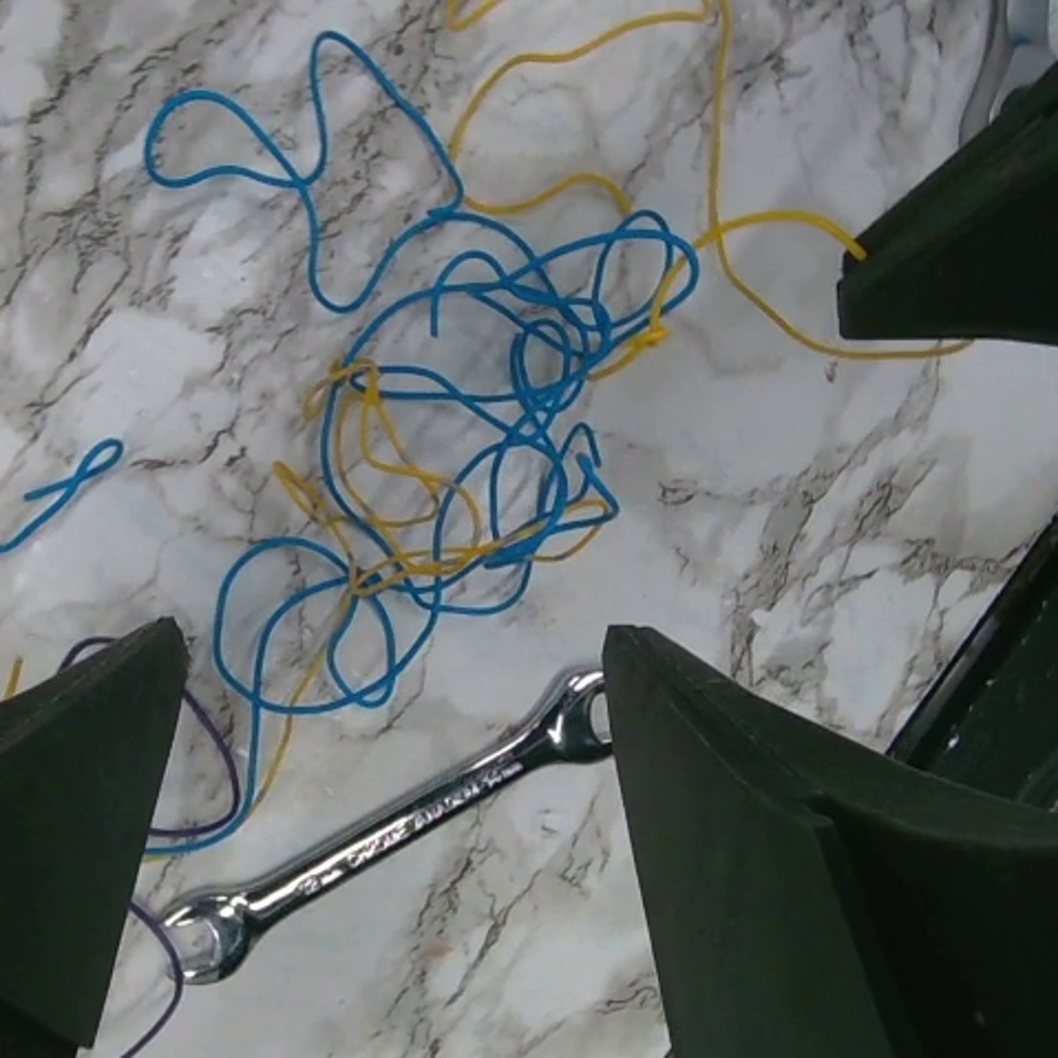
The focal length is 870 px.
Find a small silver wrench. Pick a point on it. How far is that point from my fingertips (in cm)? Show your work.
Where the fingertips would meet: at (399, 650), depth ≈ 14.9 cm
Small silver wrench: at (217, 926), depth ≈ 23.1 cm
Forward = object depth - fingertip depth = 23.1 - 14.9 = 8.2 cm
Right of the fingertips ≈ -5.2 cm
Down from the fingertips ≈ 8.5 cm
Distance = √(forward² + right² + down²) = √(8.2² + (-5.2)² + 8.5²) = 12.9 cm
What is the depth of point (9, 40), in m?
0.21
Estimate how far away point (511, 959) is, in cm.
26.0
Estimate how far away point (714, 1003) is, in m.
0.10
